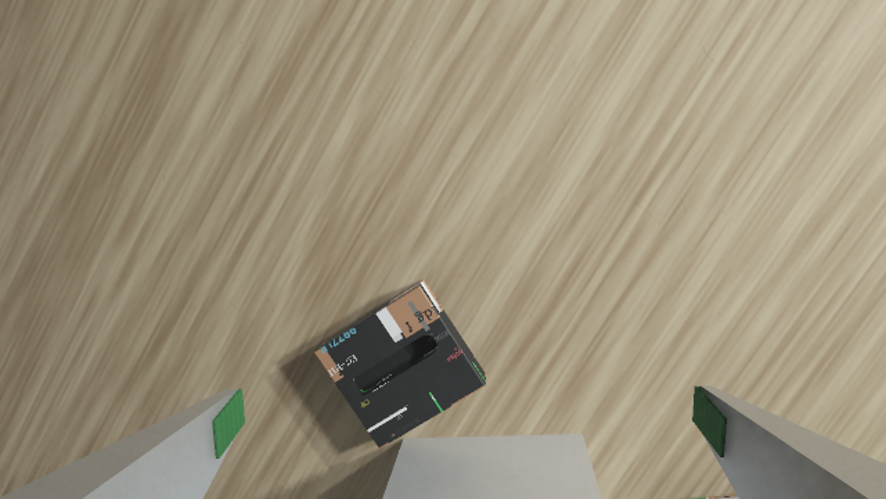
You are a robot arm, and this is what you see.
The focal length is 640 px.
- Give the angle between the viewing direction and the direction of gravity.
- about 9 deg
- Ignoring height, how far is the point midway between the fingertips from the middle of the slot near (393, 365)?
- about 67 mm
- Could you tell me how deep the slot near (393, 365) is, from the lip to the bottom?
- about 9 mm
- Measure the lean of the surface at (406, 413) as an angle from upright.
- about 90 deg
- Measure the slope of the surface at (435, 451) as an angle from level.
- about 90 deg
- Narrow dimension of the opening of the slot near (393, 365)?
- about 11 mm
